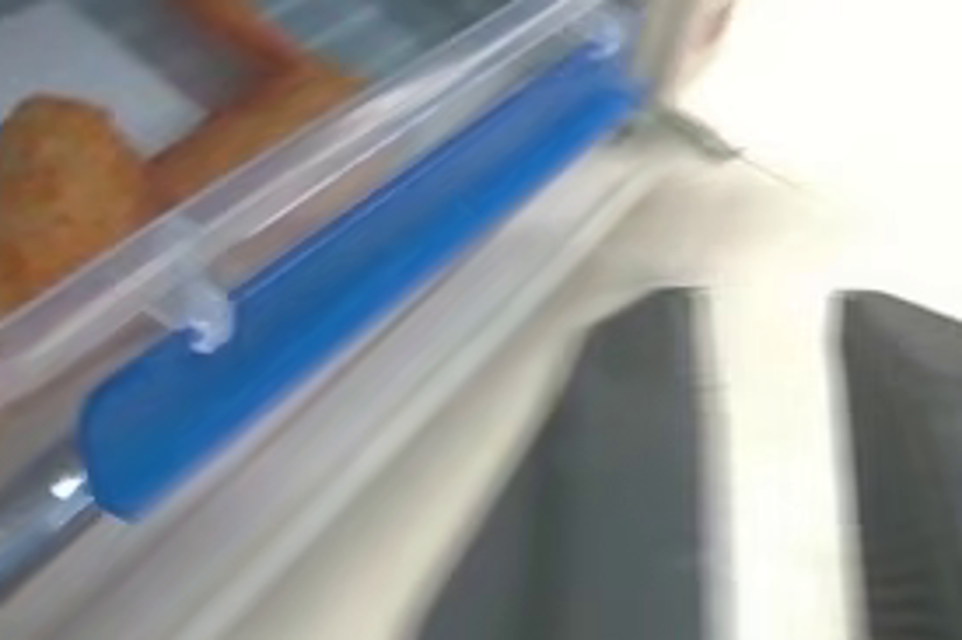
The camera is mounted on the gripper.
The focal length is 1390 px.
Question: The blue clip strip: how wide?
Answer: 0.020 m

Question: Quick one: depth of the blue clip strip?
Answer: 0.260 m

